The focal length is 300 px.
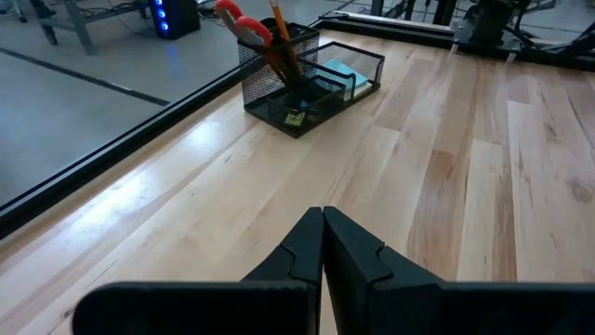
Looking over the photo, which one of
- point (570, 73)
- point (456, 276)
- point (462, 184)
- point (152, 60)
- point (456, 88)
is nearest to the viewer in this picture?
point (456, 276)

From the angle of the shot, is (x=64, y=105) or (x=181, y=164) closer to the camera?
(x=181, y=164)

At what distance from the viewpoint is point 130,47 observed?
298.7cm

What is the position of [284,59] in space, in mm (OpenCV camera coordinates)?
(-19, -143, 388)

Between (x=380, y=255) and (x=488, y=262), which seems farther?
(x=488, y=262)

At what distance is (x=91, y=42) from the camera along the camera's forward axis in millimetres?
2934

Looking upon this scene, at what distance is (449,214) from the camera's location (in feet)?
0.967

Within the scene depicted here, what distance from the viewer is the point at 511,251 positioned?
0.263 m

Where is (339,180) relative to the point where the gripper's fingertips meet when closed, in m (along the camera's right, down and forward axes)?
(0.034, -0.008, 0.220)

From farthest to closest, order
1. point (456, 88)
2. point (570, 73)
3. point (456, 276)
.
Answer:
point (570, 73)
point (456, 88)
point (456, 276)

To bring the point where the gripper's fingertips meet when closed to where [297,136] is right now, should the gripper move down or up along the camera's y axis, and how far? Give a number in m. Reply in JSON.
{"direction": "up", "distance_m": 0.062}

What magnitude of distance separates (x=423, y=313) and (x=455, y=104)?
0.492 m

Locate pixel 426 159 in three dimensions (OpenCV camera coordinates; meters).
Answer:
(0.151, -0.012, 0.359)

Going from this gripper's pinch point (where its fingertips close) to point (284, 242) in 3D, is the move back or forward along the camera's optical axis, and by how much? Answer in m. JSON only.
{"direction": "back", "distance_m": 0.034}

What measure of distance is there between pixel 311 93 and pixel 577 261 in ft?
1.121

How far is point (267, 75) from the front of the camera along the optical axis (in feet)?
1.339

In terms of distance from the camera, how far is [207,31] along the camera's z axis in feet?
11.230

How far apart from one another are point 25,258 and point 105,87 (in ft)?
8.438

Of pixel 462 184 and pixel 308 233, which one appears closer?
pixel 308 233

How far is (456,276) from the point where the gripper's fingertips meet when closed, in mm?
192

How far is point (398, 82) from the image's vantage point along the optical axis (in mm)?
517

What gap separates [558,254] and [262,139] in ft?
1.055

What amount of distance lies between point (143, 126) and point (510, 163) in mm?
450

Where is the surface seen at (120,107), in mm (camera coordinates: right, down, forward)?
(-1278, -446, 2133)

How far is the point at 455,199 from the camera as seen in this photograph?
31.0 cm

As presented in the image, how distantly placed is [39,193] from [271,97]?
0.925 ft

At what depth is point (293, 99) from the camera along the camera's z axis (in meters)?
0.436
